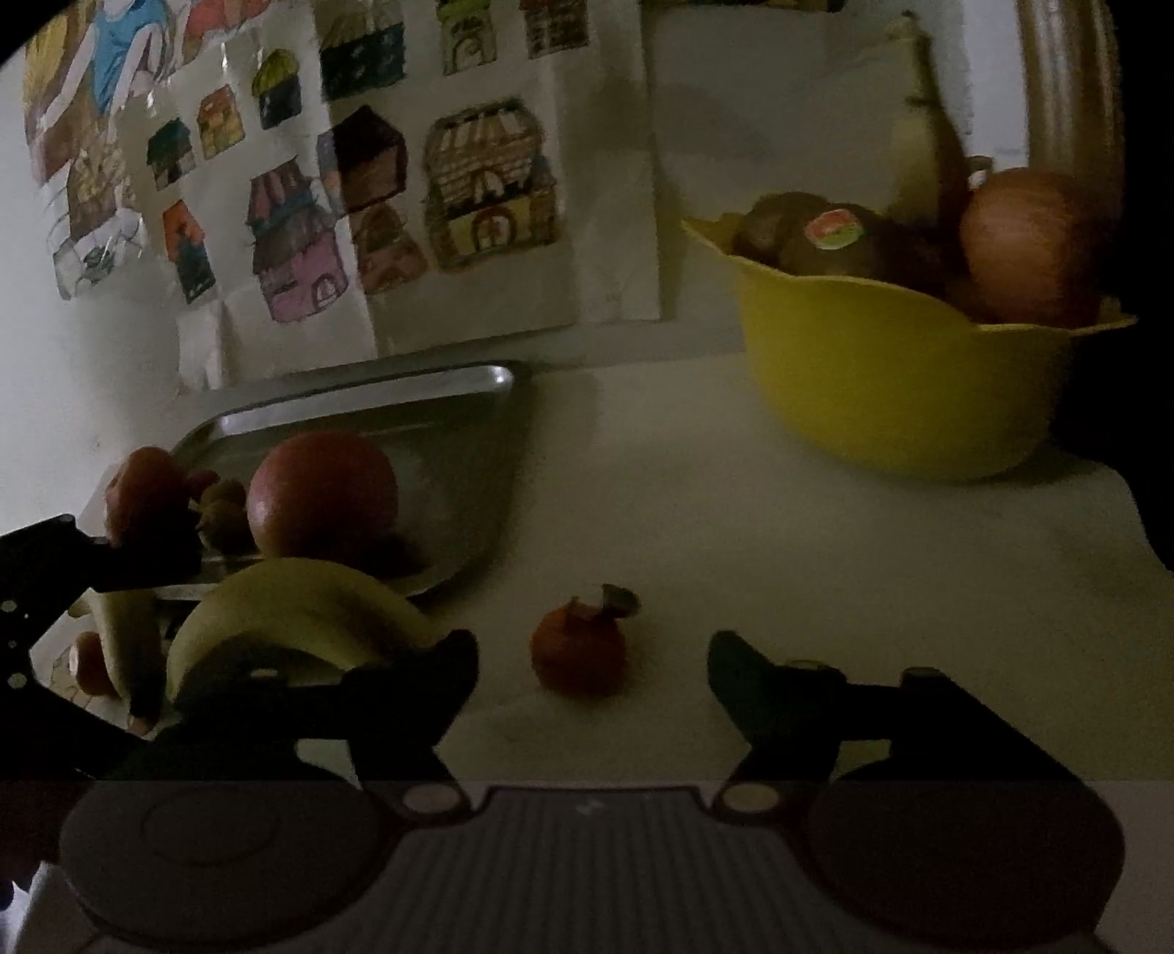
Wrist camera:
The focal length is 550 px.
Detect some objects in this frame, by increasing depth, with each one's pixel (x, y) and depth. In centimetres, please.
- yellow banana: [931, 165], 13.1 cm
- red round fruit: [573, 652], 15.9 cm
- yellow banana: [273, 613], 16.9 cm
- yellow bowl: [879, 376], 17.3 cm
- red round fruit: [331, 496], 19.7 cm
- red round fruit: [147, 497], 25.2 cm
- paper with house drawings: [334, 182], 27.1 cm
- silver metal tray: [453, 439], 31.1 cm

